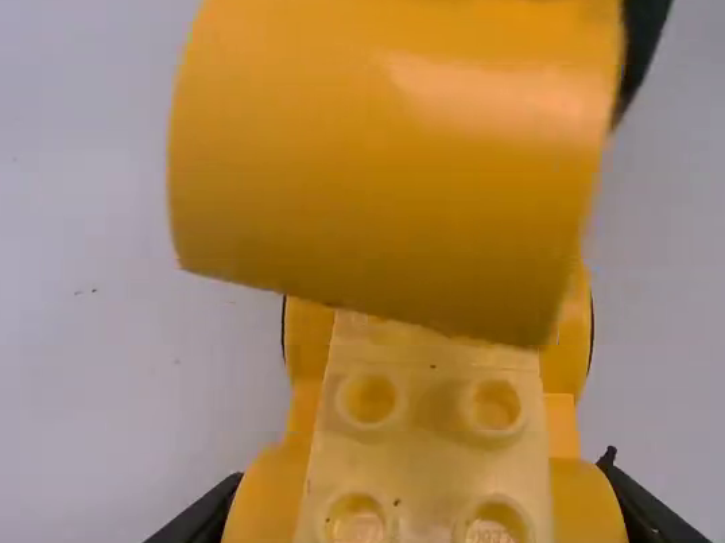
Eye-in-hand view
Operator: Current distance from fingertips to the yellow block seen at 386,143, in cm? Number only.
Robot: 7.4
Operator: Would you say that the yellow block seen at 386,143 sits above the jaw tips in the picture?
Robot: yes
